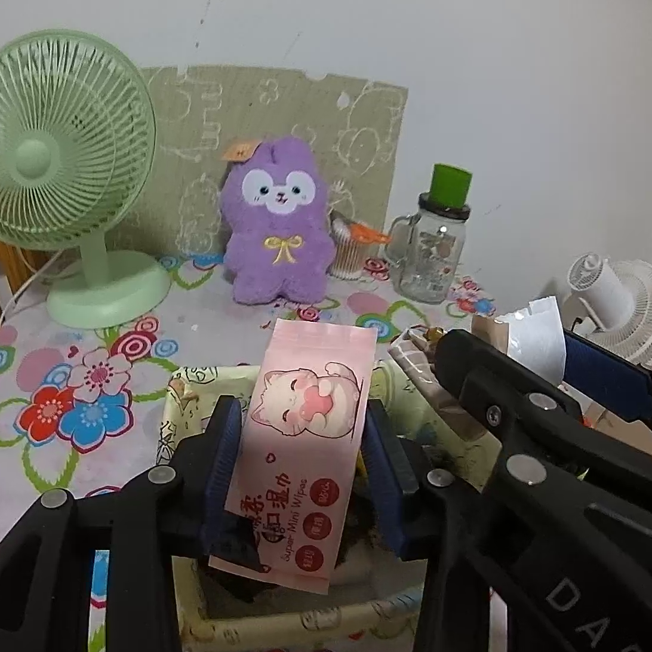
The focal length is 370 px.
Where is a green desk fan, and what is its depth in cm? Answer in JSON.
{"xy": [52, 163], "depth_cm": 23.9}
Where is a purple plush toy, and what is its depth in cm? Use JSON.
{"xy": [279, 229], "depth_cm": 42.3}
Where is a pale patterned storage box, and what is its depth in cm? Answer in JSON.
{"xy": [291, 623], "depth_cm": 10.2}
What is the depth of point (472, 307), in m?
0.494
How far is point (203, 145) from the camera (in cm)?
46.4
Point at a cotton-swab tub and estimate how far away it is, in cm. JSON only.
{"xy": [348, 253], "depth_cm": 50.0}
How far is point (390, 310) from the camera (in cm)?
46.7
